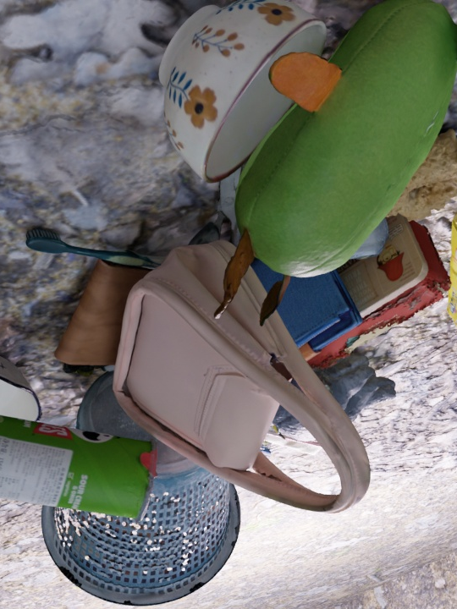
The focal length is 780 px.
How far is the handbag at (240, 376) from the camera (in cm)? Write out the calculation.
Edges: (171, 251), (340, 511)
Physical size ≈ 25.1 cm
Size in pixels = √((340 - 171)² + (511 - 251)²) = 310 px
Depth = focal length × physical size / size in pixels = 780 × 25.1 / 310 = 63.2 cm
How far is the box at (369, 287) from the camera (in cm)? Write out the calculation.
Edges: (300, 348), (443, 263)
Physical size ≈ 15.8 cm
Size in pixels = √((443 - 300)² + (348 - 263)²) = 166 px
Depth = focal length × physical size / size in pixels = 780 × 15.8 / 166 = 74.2 cm
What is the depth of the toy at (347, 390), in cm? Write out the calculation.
Edges: (275, 427), (385, 377)
Physical size ≈ 14.2 cm
Size in pixels = √((385 - 275)² + (427 - 377)²) = 121 px
Depth = focal length × physical size / size in pixels = 780 × 14.2 / 121 = 91.5 cm
